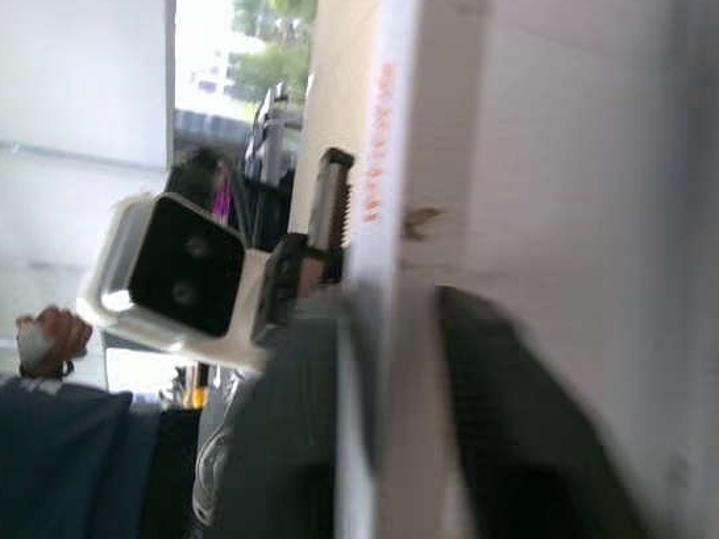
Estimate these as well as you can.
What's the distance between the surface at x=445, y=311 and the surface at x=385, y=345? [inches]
roughly 0.5 inches
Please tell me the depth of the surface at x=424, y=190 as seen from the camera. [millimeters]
I'd say 94 millimeters.
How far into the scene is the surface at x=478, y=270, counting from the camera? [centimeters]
The depth is 10.3 centimeters.
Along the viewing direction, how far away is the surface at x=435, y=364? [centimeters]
That's 9.1 centimeters.
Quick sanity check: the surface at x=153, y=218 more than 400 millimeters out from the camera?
no
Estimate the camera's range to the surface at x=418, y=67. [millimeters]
Somewhere near 94 millimeters.
